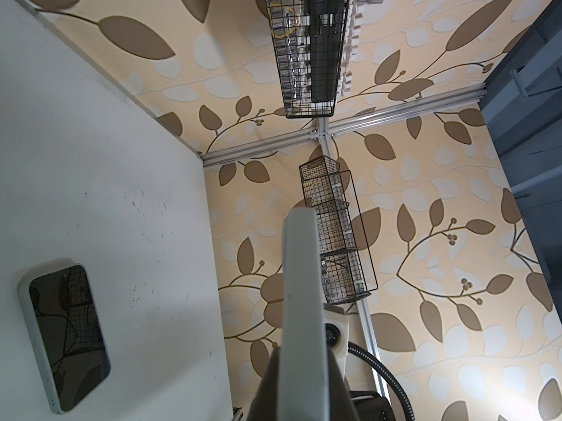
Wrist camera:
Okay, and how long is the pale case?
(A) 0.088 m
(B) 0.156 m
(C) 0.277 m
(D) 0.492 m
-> (B)
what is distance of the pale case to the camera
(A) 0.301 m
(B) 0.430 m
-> (A)
